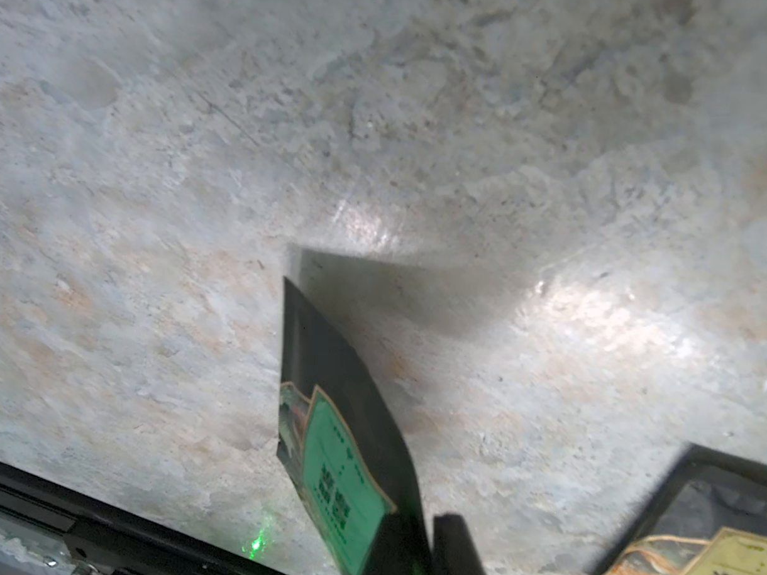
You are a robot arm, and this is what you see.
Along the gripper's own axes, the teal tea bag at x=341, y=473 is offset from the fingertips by 20 mm left, 4 mm up and 13 mm forward.
